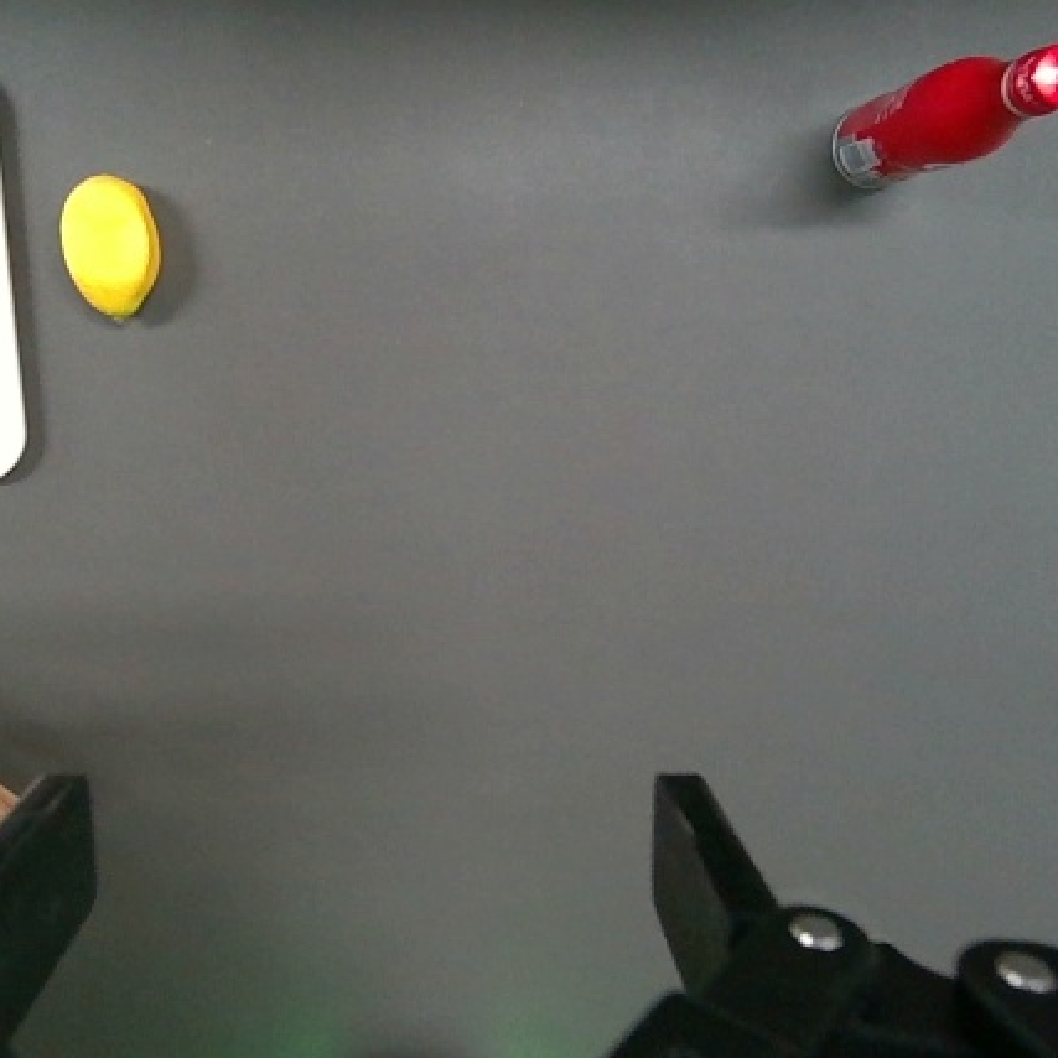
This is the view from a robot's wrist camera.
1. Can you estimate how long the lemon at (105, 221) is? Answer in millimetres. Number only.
83
